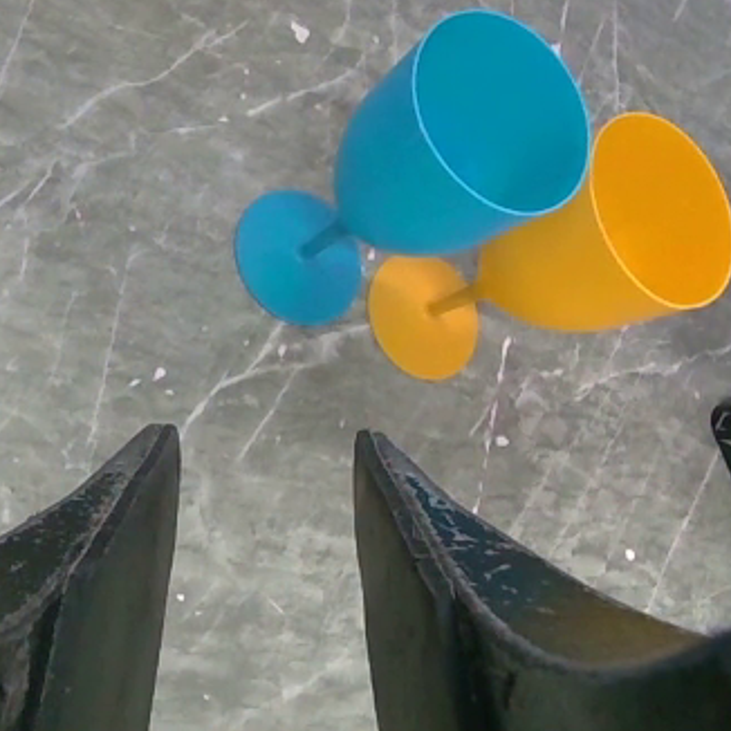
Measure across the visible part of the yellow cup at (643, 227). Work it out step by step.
Physical span ≈ 9.7 cm
Edge pixels: (548, 325), (708, 162)
Apparent span = √((708 − 548)² + (325 − 162)²) = 228 px
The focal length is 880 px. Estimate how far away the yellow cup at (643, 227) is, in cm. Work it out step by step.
Depth = focal length × physical span ÷ apparent span = 880 × 9.7 ÷ 228 = 37.4 cm
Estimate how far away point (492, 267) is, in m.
0.399
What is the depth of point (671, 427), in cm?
56.3
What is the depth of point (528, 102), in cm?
35.5
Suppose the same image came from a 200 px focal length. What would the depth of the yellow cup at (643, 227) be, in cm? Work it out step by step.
Depth = focal length × physical span ÷ apparent span = 200 × 9.7 ÷ 228 = 8.5 cm
